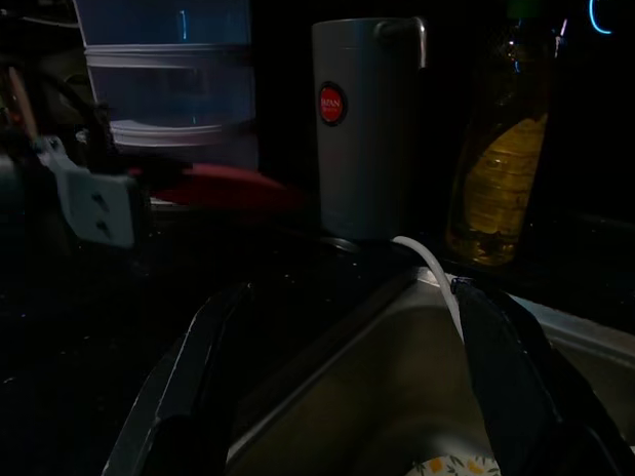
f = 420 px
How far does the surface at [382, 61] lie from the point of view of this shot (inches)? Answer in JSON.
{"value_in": 15.8}
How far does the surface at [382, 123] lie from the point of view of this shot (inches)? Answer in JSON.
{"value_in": 16.8}
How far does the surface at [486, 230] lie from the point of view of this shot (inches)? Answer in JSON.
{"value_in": 17.5}
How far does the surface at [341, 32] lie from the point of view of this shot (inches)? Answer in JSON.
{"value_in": 16.0}
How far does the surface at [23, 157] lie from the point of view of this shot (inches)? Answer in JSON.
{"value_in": 10.1}
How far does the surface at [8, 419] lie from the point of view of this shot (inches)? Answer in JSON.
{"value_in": 10.3}
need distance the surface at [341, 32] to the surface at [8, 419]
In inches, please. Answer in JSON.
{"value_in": 16.2}
